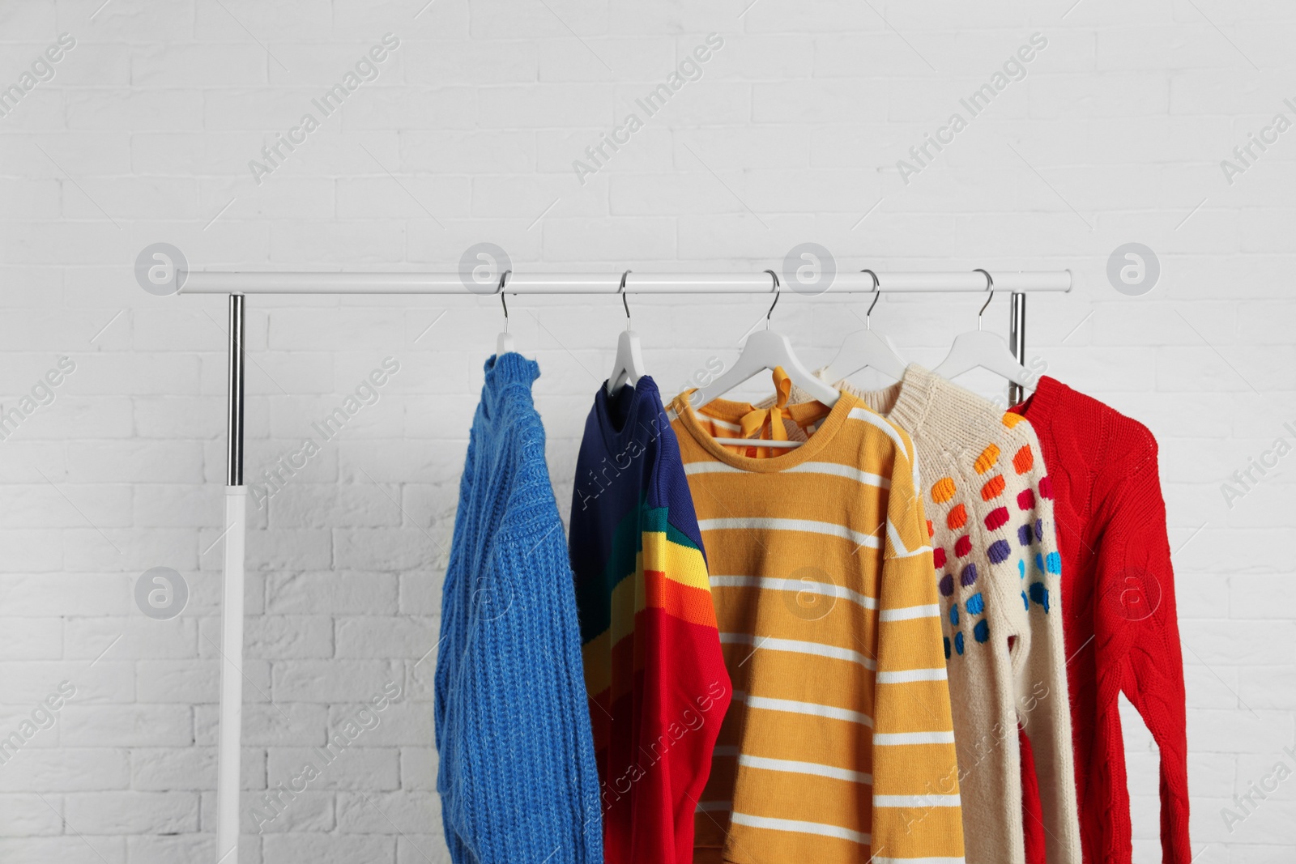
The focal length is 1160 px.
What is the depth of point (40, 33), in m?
2.402
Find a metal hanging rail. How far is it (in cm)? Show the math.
Location: (612, 283)
Edge pixels: (185, 283), (1066, 283)
Apparent size = 1066 - 185 = 881 px
Actual size: about 134.0 cm
Distance = focal length * actual size / apparent size = 1160 * 134.0 / 881 = 176.4 cm
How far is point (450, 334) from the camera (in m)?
2.424
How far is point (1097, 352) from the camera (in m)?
2.390
